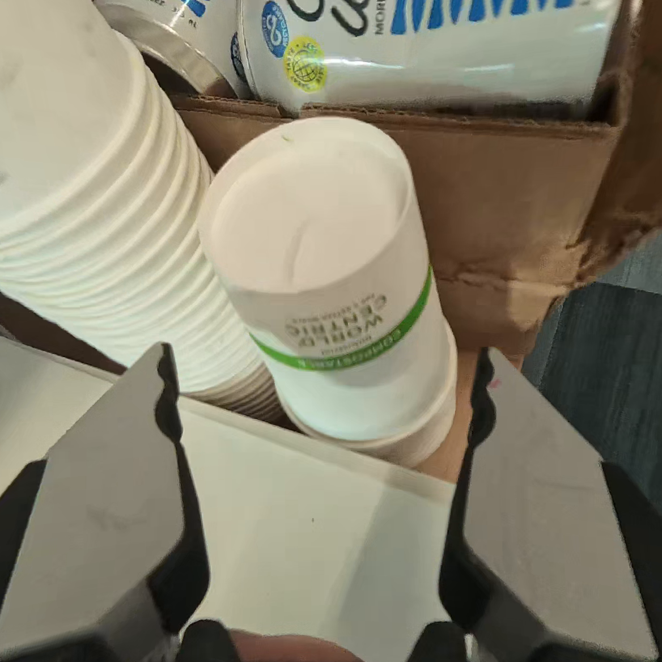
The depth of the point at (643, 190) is 17.9 centimetres.
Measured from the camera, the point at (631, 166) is 19.6 centimetres away.
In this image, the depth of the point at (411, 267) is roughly 13.8 centimetres.
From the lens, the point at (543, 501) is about 7.6 centimetres away.
